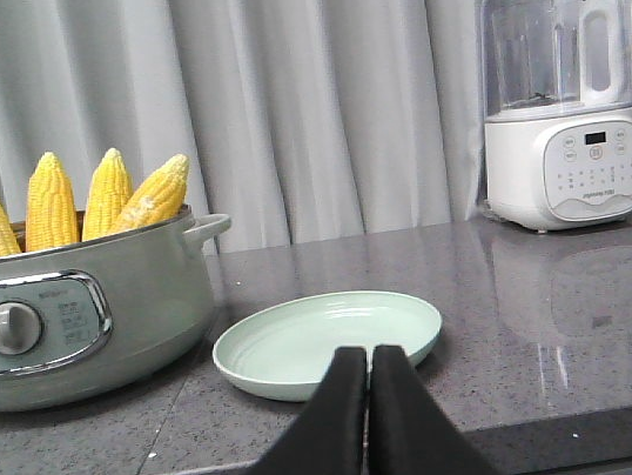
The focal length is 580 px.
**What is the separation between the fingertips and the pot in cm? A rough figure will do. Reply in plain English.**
From the end effector fingertips to the pot it is 39 cm.

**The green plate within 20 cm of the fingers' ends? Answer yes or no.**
no

